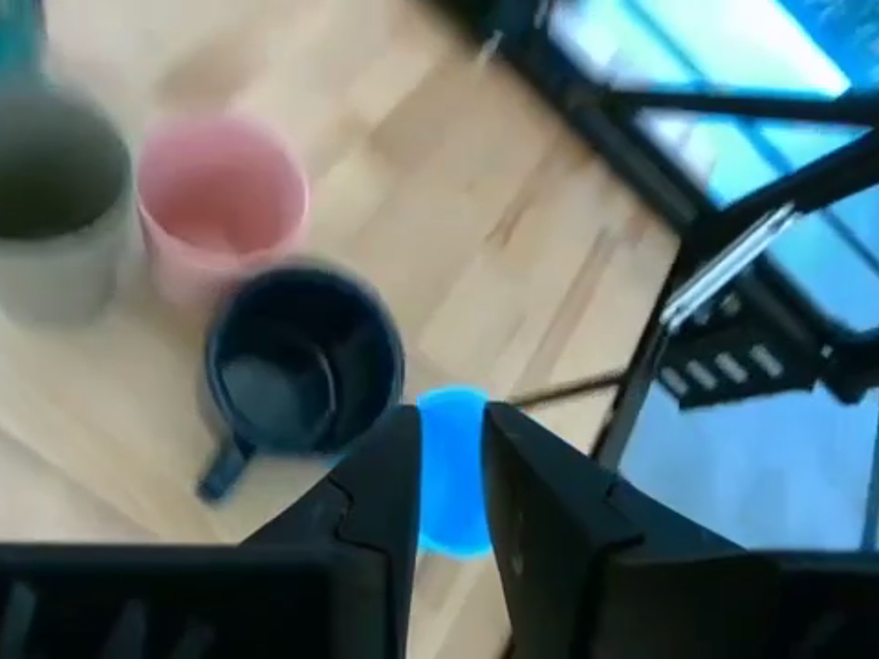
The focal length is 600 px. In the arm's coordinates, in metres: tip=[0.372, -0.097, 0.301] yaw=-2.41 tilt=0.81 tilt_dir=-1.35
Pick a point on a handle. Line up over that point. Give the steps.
Handle: pixel (229, 464)
Going straight down, the gripper lands at: (195, 508)
Gap right in the image ≈ 0.016 m
Gap up in the image ≈ 0.025 m
Image right, in the arm's axes = (cos(yaw), sin(yaw)) = (cos(-2.41), sin(-2.41)) = (-0.744, -0.668)
Image up, in the arm's axes = (-sin(yaw), cos(yaw)) = (0.668, -0.744)
Move = gap right × image right + gap up × image up = 0.016 × (-0.744, -0.668) + 0.025 × (0.668, -0.744) = (0.005, -0.029) m
Target = tip + move = (0.372, -0.097) + (0.005, -0.029) = (0.377, -0.126) m
Length of the move = √(0.005² + (-0.029)²) = 0.029 m
Lined up before moving (within 0.02 m)? 0.029 ≥ 0.02, so no
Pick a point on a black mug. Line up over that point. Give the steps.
Black mug: pixel (303, 354)
Going straight down, the gripper lands at: (195, 508)
Gap right in the image ≈ 0.056 m
Gap up in the image ≈ 0.096 m
Image right, in the arm's axes = (cos(yaw), sin(yaw)) = (cos(-2.41), sin(-2.41)) = (-0.744, -0.668)
Image up, in the arm's axes = (-sin(yaw), cos(yaw)) = (0.668, -0.744)
Move = gap right × image right + gap up × image up = 0.056 × (-0.744, -0.668) + 0.096 × (0.668, -0.744) = (0.022, -0.109) m
Target = tip + move = (0.372, -0.097) + (0.022, -0.109) = (0.394, -0.206) m
Length of the move = √(0.022² + (-0.109)²) = 0.111 m
Lined up before moving (within 0.02 m)? 0.111 ≥ 0.02, so no
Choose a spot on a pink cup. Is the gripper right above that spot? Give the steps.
Pink cup: pixel (222, 183)
Going straight down, the gripper lands at: (195, 508)
Gap right in the image ≈ -0.014 m (measured parallel to the ground, though from here the point appears right of the landing spot)
Gap up in the image ≈ 0.167 m
Image right, in the arm's axes = (cos(yaw), sin(yaw)) = (cos(-2.41), sin(-2.41)) = (-0.744, -0.668)
Image up, in the arm's axes = (-sin(yaw), cos(yaw)) = (0.668, -0.744)
Move = gap right × image right + gap up × image up = -0.014 × (-0.744, -0.668) + 0.167 × (0.668, -0.744) = (0.122, -0.115) m
Target = tip + move = (0.372, -0.097) + (0.122, -0.115) = (0.494, -0.212) m
Length of the move = √(0.122² + (-0.115)²) = 0.168 m
Lined up (within 0.02 m)? 0.168 ≥ 0.02, so no
